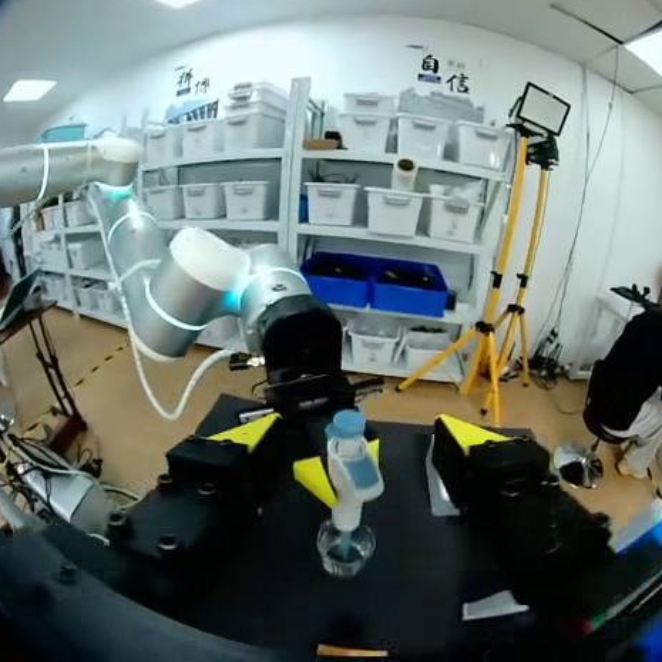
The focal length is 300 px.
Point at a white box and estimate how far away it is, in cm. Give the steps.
Location: (331, 200)
Opposite edges: (308, 202), (354, 205)
Span in the image = √((354 − 308)² + (205 − 202)²) = 46 px
Actual span ≈ 24.8 cm
Depth = focal length × actual span / span in the image = 300 × 24.8 / 46 = 161.7 cm
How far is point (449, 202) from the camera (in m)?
1.406
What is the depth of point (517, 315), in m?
1.708
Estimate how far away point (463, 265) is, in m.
2.084
